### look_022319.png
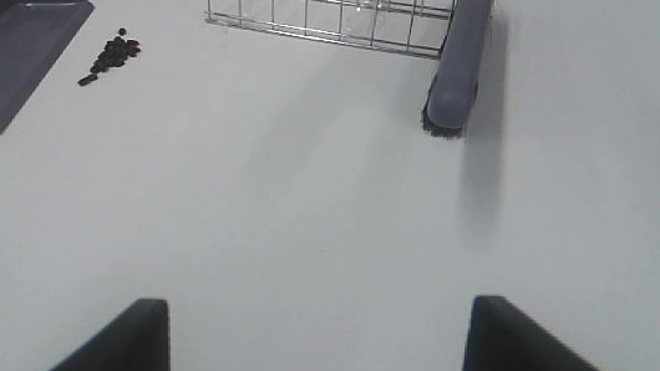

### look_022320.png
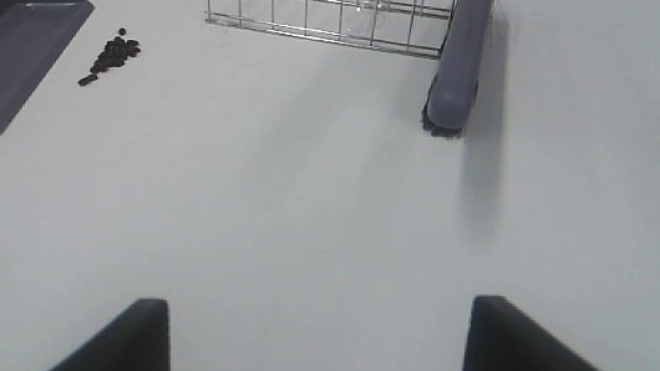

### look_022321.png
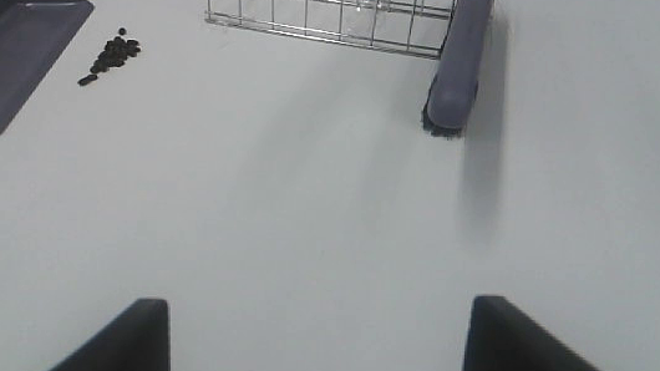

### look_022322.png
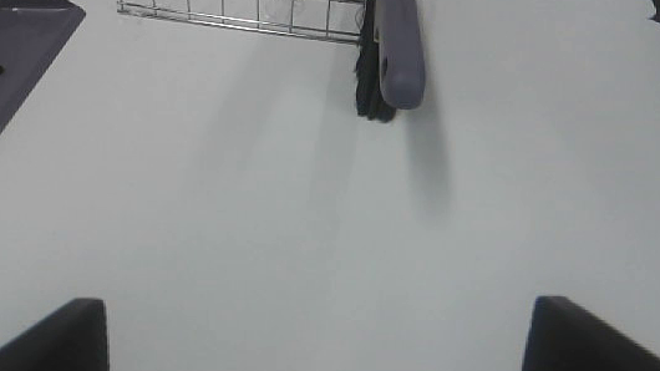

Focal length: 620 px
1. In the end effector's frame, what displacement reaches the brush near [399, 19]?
Right by 6.9 cm, up by 1.8 cm and forward by 37.0 cm
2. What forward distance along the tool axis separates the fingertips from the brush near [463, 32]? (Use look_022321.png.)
40.4 cm
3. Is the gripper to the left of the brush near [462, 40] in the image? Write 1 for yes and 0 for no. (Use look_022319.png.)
1
